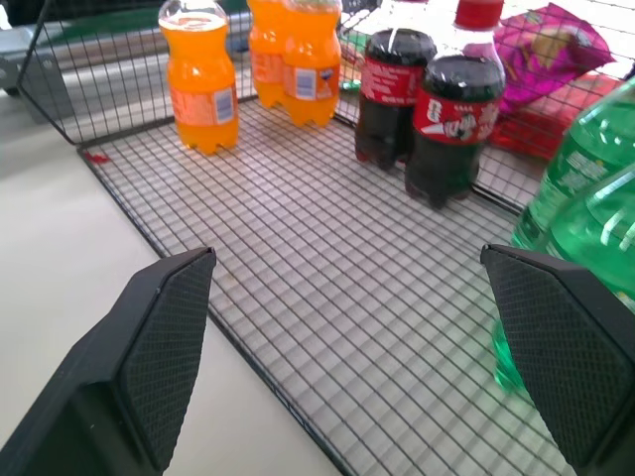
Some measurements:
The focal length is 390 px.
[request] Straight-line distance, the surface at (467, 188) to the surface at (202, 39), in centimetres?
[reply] 26.0
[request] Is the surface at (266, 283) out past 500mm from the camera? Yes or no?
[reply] No
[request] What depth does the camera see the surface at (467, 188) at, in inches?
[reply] 13.5
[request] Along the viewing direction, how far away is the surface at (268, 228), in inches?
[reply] 12.6
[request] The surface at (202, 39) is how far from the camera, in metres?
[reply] 0.327
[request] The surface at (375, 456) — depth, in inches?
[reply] 7.7
